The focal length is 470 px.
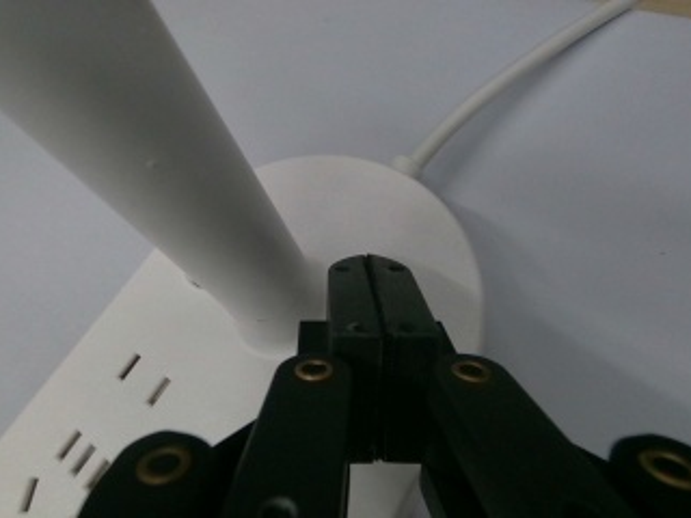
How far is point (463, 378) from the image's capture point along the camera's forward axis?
68 mm

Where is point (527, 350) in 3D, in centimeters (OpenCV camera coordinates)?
(5.1, 2.6, 13.4)

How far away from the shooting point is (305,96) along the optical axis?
0.663 feet

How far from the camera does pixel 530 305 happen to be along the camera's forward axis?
0.459 feet

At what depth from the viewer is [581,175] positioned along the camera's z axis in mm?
155

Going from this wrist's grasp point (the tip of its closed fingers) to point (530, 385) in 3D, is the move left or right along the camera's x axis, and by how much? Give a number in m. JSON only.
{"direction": "right", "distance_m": 0.048}

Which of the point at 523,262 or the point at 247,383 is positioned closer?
the point at 247,383

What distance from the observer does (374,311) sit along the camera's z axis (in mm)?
79

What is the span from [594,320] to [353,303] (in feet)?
0.285

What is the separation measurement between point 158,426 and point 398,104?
0.143m

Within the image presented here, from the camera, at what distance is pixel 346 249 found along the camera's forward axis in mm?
127

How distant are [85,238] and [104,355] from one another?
8.6 centimetres

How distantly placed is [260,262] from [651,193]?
12.5cm

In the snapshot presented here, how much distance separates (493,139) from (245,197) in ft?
0.392

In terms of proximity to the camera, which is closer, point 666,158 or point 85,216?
point 666,158

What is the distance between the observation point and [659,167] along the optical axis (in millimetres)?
151

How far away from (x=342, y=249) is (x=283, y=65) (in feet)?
0.411

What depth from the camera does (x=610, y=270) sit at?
140mm

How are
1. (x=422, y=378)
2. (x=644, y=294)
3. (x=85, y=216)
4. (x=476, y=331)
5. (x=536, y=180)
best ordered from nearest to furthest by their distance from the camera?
(x=422, y=378) → (x=476, y=331) → (x=644, y=294) → (x=536, y=180) → (x=85, y=216)

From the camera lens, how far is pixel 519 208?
0.155m

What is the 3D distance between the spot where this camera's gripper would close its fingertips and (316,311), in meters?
0.020

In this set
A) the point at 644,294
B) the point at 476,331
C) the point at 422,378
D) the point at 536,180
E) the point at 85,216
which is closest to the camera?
the point at 422,378

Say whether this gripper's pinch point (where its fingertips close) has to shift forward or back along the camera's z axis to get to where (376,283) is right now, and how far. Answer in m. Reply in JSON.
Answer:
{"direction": "back", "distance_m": 0.025}

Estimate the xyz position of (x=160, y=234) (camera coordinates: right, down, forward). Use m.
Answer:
(-0.030, -0.004, 0.075)

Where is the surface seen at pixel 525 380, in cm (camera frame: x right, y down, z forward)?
(4.9, 3.3, 13.1)

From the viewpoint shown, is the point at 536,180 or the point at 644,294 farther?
the point at 536,180

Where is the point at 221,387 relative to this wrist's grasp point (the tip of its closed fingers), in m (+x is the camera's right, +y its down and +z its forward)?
(-0.033, 0.026, 0.003)
